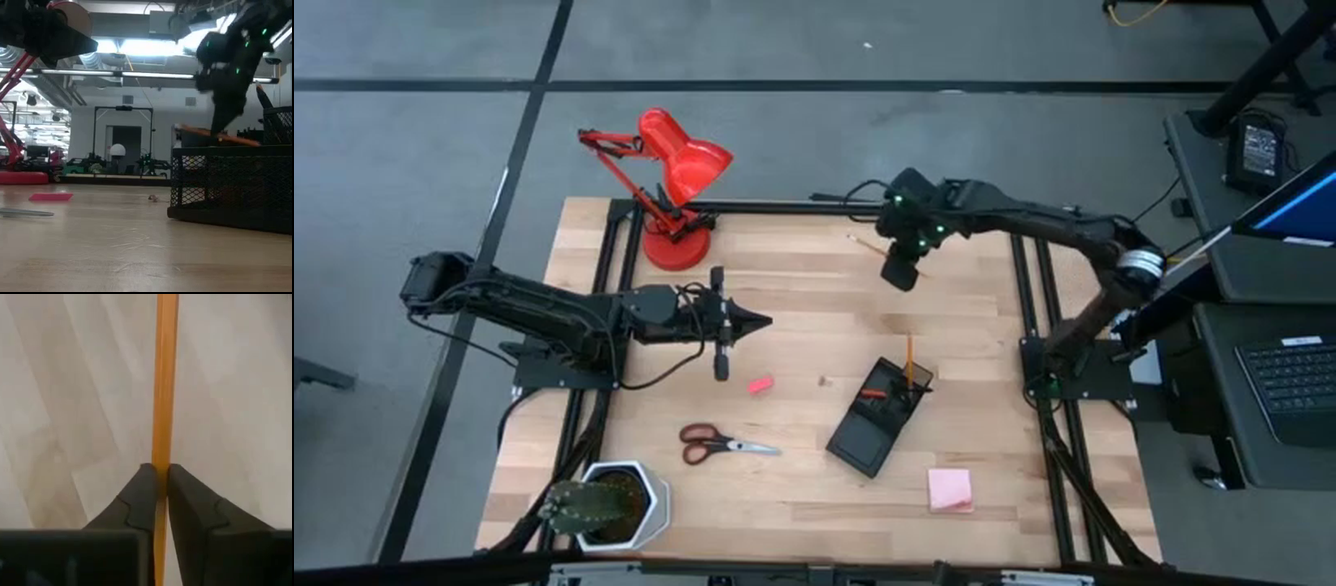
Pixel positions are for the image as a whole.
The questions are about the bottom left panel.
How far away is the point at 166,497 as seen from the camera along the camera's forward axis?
9.9 centimetres

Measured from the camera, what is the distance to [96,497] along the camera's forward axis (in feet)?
0.745

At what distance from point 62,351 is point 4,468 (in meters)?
0.116

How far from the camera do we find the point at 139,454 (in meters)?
0.228

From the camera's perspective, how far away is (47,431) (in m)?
0.228

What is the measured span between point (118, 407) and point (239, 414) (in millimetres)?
105

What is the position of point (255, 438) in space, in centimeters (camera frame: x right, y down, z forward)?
(9.3, -0.2, 23.0)

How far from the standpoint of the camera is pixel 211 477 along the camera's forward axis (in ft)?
0.749

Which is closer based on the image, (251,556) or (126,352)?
(251,556)

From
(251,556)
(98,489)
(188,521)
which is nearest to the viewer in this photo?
(251,556)

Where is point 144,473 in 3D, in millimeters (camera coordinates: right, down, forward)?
(-1, 12, 95)

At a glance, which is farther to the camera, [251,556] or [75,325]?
[75,325]

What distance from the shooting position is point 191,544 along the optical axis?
72 mm

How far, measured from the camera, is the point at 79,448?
0.228 metres

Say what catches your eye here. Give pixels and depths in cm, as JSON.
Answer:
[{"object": "orange pencil", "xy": [166, 383], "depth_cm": 9.4}]

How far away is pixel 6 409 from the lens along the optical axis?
229mm

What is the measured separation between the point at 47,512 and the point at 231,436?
0.173 m
